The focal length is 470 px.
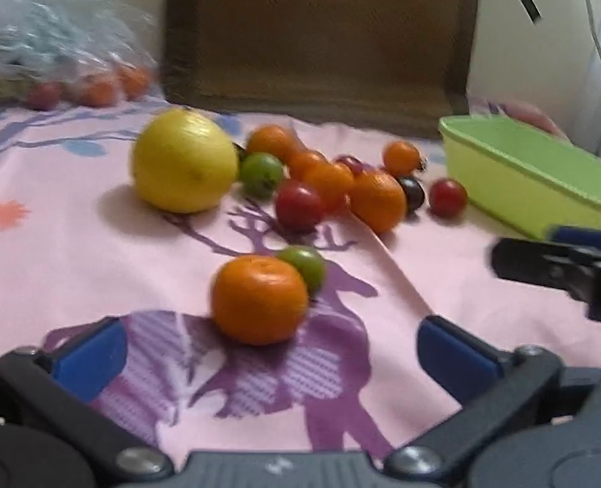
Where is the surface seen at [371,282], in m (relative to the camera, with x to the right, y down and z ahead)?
(0.037, 0.021, 0.244)

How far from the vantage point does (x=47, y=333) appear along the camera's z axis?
16.8 centimetres

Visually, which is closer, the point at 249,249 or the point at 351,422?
the point at 351,422

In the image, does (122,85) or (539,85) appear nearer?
(122,85)

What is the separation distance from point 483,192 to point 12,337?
327 millimetres

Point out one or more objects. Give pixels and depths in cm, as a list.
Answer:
- mandarin (260, 299): 17.7 cm

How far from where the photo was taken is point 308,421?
16.5cm

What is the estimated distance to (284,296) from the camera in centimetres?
18.1

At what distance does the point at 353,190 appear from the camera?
27.9 centimetres

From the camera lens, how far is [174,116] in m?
0.248

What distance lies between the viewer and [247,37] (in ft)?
1.564

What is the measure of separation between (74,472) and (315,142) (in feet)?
1.174

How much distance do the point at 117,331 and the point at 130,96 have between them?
375 mm

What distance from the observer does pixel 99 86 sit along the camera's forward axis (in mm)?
401

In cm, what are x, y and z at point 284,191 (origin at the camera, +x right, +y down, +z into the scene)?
(-0.9, -3.0, 26.6)

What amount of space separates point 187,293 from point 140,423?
2.82 inches

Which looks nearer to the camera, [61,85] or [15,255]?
[15,255]

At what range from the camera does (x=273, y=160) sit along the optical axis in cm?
29.5
